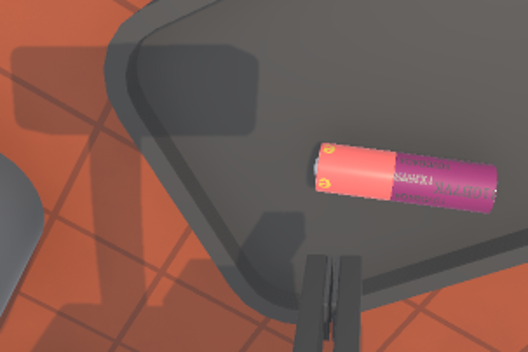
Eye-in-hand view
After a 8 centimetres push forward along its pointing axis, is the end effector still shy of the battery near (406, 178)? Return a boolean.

False

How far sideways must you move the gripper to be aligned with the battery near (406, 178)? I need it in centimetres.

Right by 2.2 centimetres.

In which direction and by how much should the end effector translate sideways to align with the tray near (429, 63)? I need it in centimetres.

Right by 2.9 centimetres.

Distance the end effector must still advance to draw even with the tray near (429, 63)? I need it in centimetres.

8.2 centimetres.

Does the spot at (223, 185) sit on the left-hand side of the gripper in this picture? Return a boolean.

True

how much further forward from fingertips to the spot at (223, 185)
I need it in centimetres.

8.5 centimetres.

